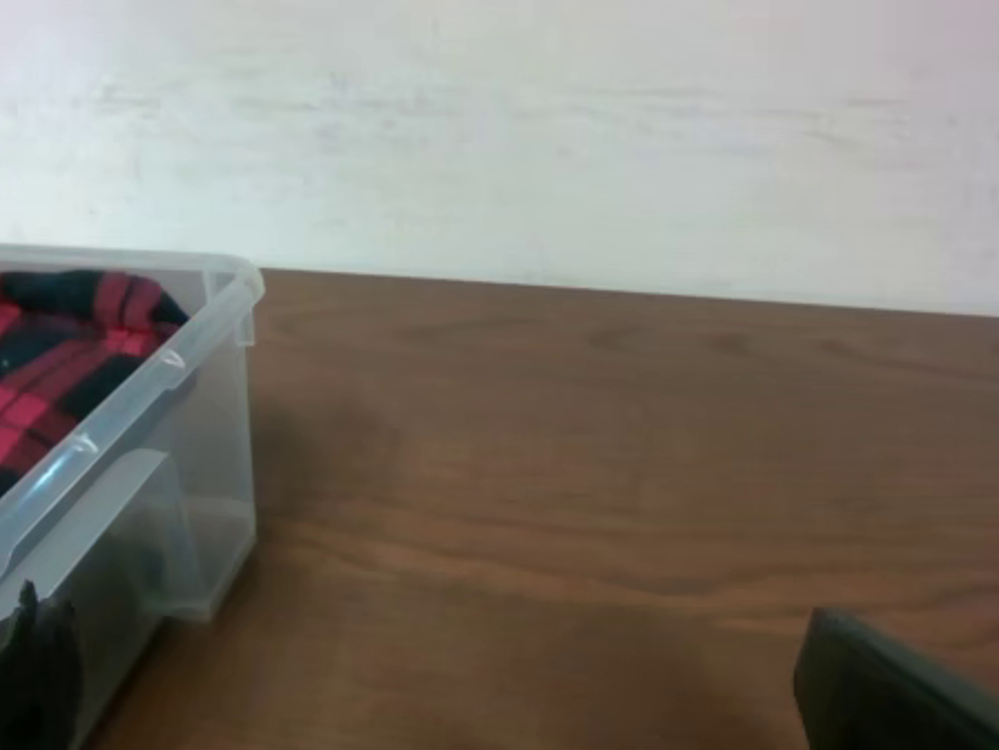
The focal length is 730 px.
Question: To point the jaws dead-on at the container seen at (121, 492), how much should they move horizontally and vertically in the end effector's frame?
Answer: It's 10.4 centimeters left and 5.4 centimeters down in the gripper's frame.

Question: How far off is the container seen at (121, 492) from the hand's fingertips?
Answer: Approximately 17.4 centimeters.

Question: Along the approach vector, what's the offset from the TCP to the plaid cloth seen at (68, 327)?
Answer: 21.5 centimeters in the pointing direction.

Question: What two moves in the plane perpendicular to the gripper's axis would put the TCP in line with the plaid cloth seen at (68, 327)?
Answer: It's 15.8 centimeters left and 2.7 centimeters down.

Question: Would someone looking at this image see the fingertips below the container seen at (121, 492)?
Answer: Yes.

